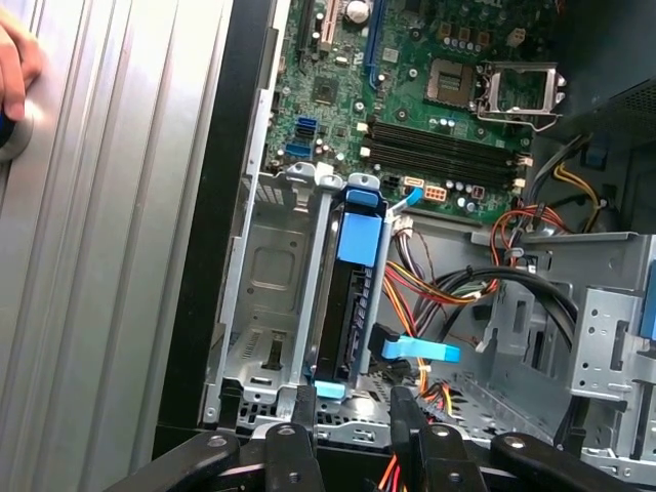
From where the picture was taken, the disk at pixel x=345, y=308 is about 222 mm away.
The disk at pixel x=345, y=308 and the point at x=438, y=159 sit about 199 mm from each other.
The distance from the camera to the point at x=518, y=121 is 362 mm.
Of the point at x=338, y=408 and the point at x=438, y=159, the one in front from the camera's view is the point at x=338, y=408.
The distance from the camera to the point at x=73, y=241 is 358 mm.
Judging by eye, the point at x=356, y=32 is 361 mm from the camera.
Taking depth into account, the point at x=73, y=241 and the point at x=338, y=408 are 287 mm apart.
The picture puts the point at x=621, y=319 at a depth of 226 mm.
